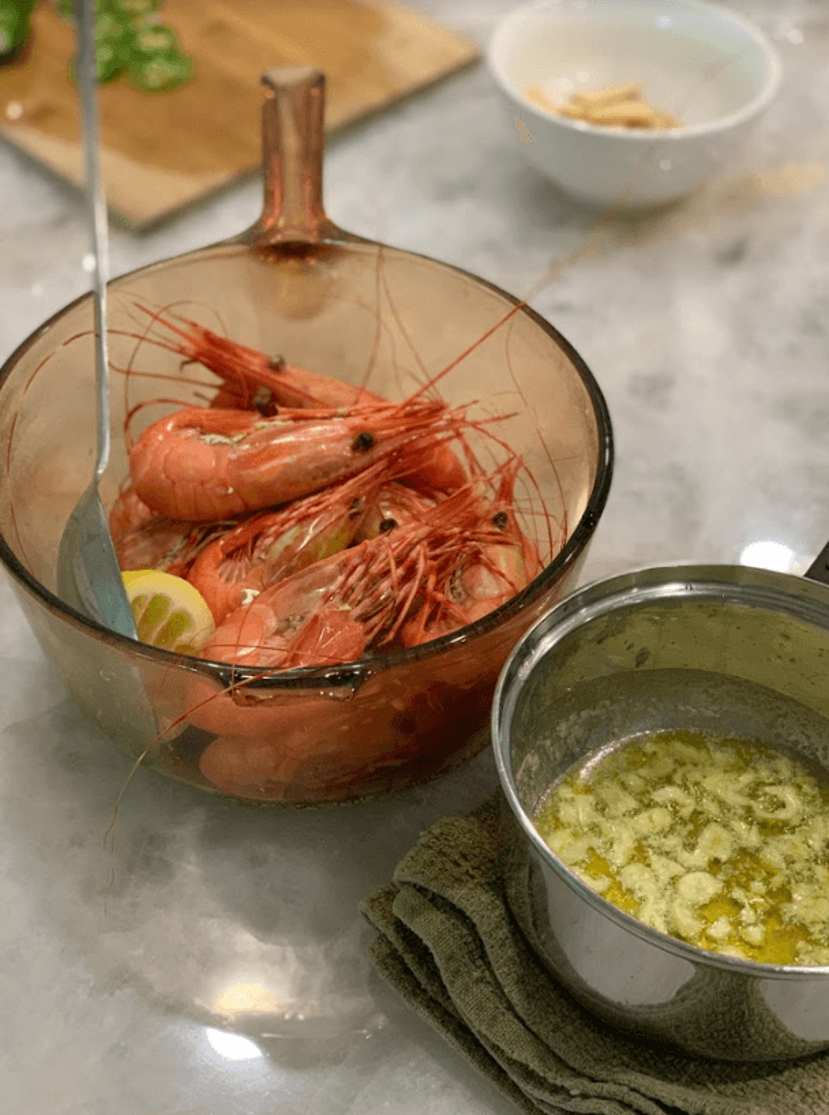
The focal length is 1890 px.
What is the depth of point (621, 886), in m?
0.60
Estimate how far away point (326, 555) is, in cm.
68.6
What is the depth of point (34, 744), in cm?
68.6
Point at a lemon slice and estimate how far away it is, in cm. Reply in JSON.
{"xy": [168, 611], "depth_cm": 64.1}
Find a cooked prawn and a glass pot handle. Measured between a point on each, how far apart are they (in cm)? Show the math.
Cooked prawn: pixel (277, 454), depth ≈ 68.9 cm
Glass pot handle: pixel (293, 160), depth ≈ 71.3 cm
Difference across the image ≈ 11.3 cm
Depth difference = 71.3 - 68.9 = 2.4 cm
Distance = √(difference across the image² + depth difference²) = √(11.3² + 2.4²) = 11.6 cm
